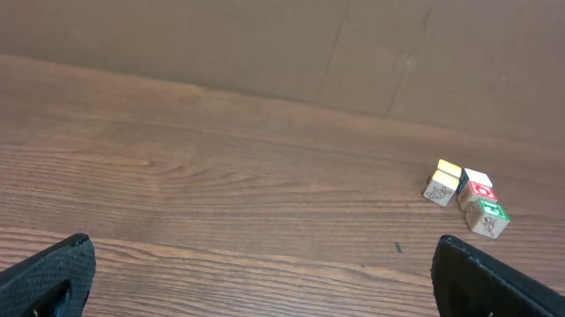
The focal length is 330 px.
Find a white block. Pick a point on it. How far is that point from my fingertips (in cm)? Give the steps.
Where the fingertips would meet: at (256, 252), depth ≈ 9.5 cm
White block: at (485, 215), depth ≈ 37.7 cm
Forward = object depth − fingertip depth = 37.7 − 9.5 = 28.2 cm
Right of the fingertips ≈ 26.6 cm
Down from the fingertips ≈ 5.7 cm
Total distance = √(forward² + right² + down²) = √(28.2² + 26.6² + 5.7²) = 39.2 cm
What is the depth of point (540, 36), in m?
0.581
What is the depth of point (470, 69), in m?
0.609
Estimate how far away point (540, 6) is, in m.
0.556
